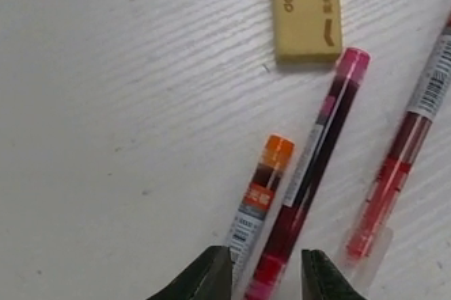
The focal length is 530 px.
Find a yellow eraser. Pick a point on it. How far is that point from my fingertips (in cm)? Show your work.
Where the fingertips would meet: at (264, 258), depth ≈ 14.9 cm
Yellow eraser: at (306, 7), depth ≈ 17.3 cm
Forward = object depth - fingertip depth = 17.3 - 14.9 = 2.4 cm
Right of the fingertips ≈ 1.3 cm
Down from the fingertips ≈ -7.9 cm
Distance = sqrt(forward^2 + right^2 + down^2) = sqrt(2.4^2 + 1.3^2 + (-7.9)^2) = 8.4 cm
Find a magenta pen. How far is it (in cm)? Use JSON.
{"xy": [306, 173], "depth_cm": 17.9}
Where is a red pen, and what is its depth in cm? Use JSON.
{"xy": [424, 111], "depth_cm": 18.0}
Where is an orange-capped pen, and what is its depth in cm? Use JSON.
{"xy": [262, 190], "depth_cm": 17.9}
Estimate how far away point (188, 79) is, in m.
0.183
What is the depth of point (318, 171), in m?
0.180
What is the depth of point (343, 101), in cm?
18.0
